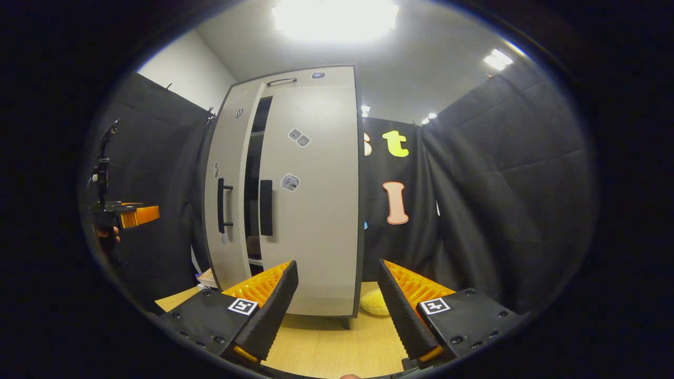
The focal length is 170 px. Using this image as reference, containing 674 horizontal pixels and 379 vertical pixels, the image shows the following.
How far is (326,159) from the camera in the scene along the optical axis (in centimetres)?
36.6

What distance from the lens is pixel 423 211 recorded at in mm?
1016

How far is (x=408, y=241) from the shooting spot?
3.237 feet

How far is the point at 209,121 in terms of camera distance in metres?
1.008

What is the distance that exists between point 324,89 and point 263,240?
476mm

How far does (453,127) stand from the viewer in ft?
2.587

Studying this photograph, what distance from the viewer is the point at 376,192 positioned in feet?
3.478

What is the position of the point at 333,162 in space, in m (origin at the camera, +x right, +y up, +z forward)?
(-0.010, 0.078, 0.369)

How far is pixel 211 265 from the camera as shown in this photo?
1.261 ft

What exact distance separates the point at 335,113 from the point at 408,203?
86.7 cm

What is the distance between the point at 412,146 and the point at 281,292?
1326 mm

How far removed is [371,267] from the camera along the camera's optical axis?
976 millimetres

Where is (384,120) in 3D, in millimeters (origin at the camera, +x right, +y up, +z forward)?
(381, 683, 1231)

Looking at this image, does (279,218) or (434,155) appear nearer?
(279,218)

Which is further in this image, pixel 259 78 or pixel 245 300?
pixel 259 78

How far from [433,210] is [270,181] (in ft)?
3.378

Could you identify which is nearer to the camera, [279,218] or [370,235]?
[279,218]
